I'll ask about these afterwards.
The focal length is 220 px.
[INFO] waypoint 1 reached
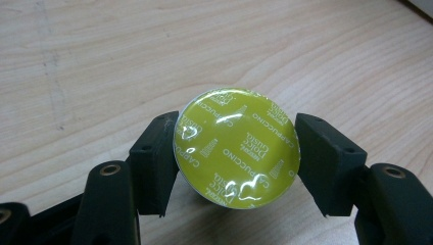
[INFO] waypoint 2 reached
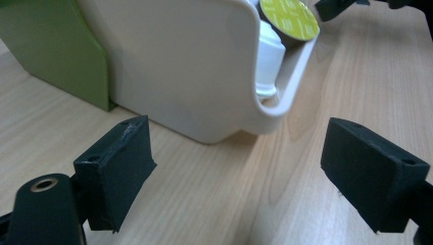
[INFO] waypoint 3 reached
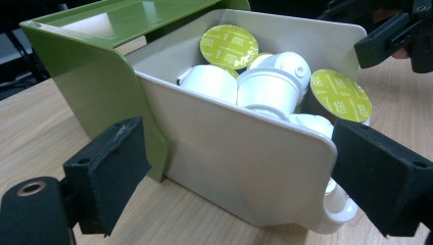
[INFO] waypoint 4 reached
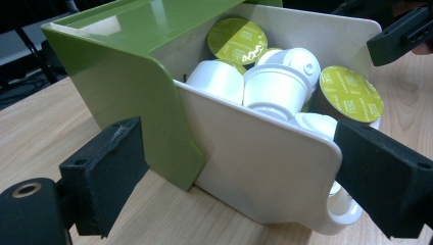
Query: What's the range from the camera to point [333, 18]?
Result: Approximately 16.9cm
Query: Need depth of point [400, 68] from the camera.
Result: Approximately 31.3cm
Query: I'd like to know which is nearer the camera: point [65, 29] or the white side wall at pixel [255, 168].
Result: The white side wall at pixel [255, 168]
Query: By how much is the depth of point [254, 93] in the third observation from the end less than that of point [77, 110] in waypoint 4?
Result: 18.8cm
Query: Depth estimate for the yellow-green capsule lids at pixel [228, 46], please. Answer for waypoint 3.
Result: Approximately 19.9cm
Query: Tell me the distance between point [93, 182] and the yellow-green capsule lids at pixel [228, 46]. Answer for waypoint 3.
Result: Approximately 16.7cm
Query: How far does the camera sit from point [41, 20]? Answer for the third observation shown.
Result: Approximately 18.4cm
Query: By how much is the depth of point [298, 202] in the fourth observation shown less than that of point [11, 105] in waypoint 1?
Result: 4.8cm
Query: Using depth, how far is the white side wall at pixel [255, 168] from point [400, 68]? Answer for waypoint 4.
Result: Approximately 33.4cm
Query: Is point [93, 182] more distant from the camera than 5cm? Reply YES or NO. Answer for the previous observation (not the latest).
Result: YES
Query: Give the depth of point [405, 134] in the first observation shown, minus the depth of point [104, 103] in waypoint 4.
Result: -3.8cm
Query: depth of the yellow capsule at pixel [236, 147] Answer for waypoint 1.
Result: Approximately 7.9cm
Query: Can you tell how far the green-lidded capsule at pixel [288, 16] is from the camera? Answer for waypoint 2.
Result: Approximately 16.8cm
